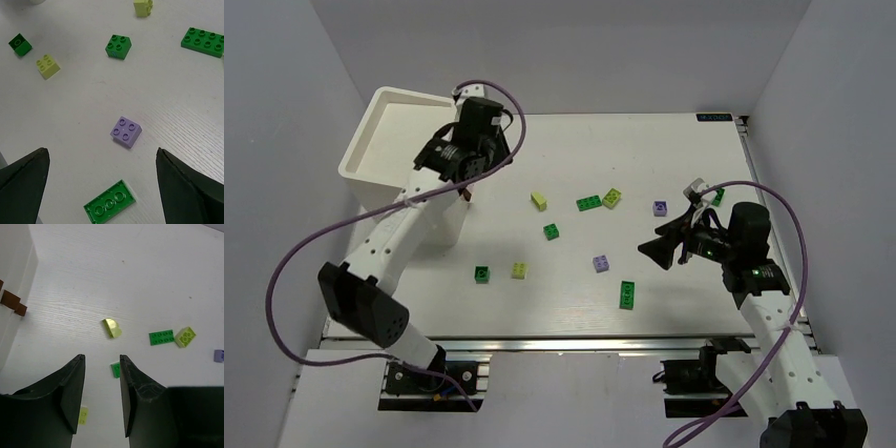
1. The green plate at (110, 203) or point (39, 50), which one's closer?
the green plate at (110, 203)
2. Next, the distance between the green plate at (110, 203) and the lavender brick at (126, 130). Answer in inches.
3.9 inches
3. How far back from the lens is the lavender brick at (126, 130), in inches?
13.0 inches
4. the depth at point (122, 145), in inches?
13.6 inches
